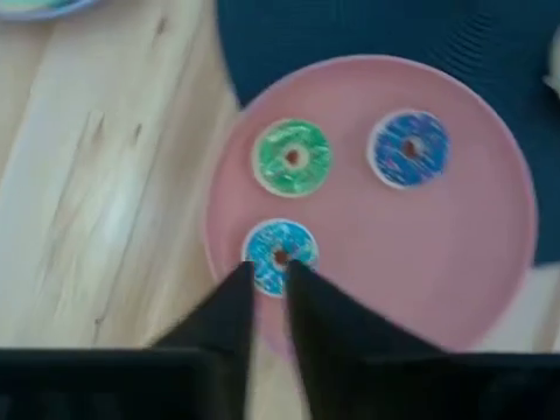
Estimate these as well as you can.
Prompt: Would the left-right distance between the small blue sprinkled donut at pixel (407, 141) and the green donut at pixel (291, 155) start shrinking if the small blue sprinkled donut at pixel (407, 141) rolled toward the right of the picture?
Response: no

Prompt: To get the small blue sprinkled donut at pixel (407, 141) sliding away from the green donut at pixel (291, 155), which side of it do I hit, left or right, camera view?
Response: left

